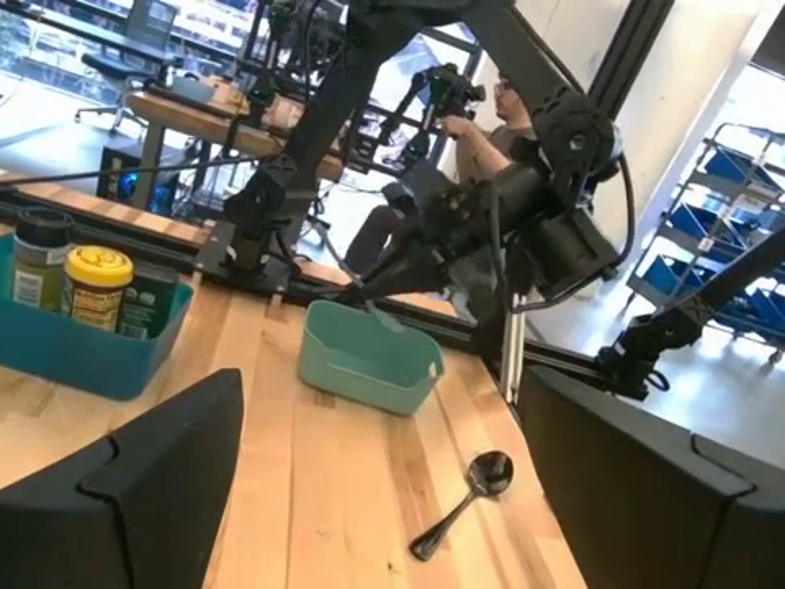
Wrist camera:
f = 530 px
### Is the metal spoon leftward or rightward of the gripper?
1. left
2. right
2

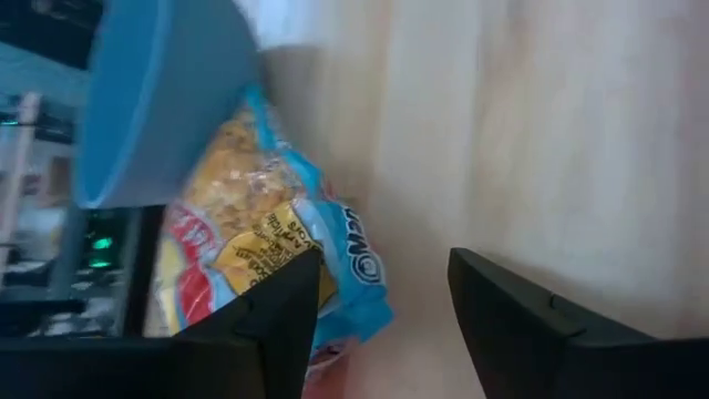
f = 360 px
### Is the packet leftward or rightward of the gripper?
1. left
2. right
1

